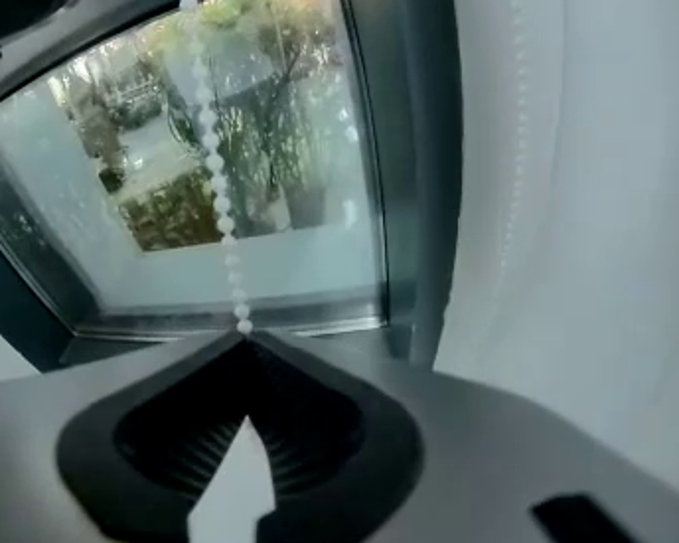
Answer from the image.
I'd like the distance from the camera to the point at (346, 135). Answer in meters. I'd say 0.330 meters.
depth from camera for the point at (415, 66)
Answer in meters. 0.147 meters, roughly.
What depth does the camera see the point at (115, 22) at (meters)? Looks like 0.143 meters.
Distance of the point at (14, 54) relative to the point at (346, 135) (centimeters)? approx 36.8 centimeters
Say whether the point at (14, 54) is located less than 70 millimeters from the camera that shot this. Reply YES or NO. NO.
